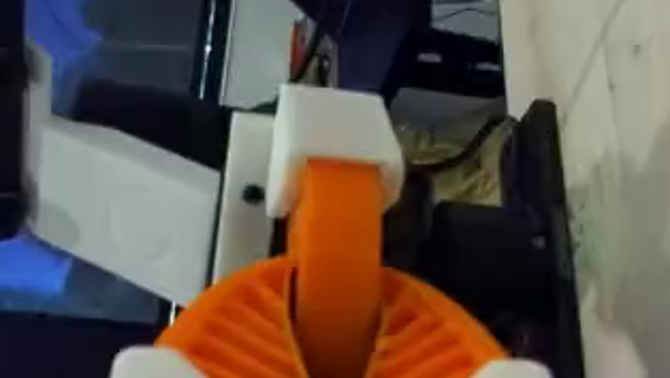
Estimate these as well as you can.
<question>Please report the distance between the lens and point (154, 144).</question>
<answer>34.4 cm</answer>
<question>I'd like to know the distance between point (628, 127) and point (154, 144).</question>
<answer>23.2 cm</answer>
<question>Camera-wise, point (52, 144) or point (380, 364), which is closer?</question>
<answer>Point (380, 364)</answer>
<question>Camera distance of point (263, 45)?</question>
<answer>229.0 cm</answer>
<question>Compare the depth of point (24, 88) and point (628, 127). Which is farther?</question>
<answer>Point (628, 127)</answer>
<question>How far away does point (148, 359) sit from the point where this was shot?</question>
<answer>15.6 cm</answer>
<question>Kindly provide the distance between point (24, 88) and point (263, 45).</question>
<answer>202.1 cm</answer>
